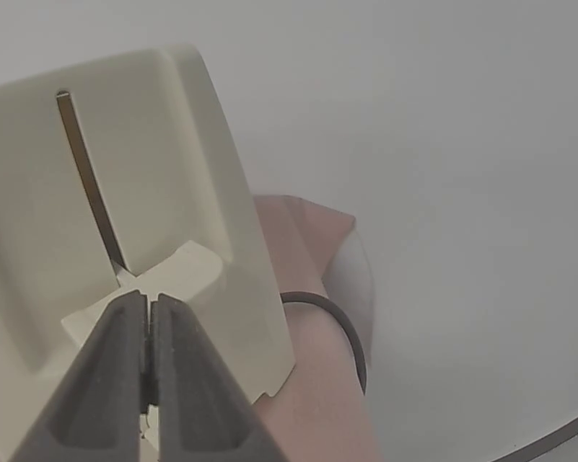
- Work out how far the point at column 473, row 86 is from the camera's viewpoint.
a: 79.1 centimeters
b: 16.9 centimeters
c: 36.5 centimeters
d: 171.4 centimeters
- c
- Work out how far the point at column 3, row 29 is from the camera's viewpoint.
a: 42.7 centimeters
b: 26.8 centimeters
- b
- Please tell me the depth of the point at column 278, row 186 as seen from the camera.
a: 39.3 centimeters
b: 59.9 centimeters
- a
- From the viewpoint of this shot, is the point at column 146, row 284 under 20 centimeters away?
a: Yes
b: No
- a
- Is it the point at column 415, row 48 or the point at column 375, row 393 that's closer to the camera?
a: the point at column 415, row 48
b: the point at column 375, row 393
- a
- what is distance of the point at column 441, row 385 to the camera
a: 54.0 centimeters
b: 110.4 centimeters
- a
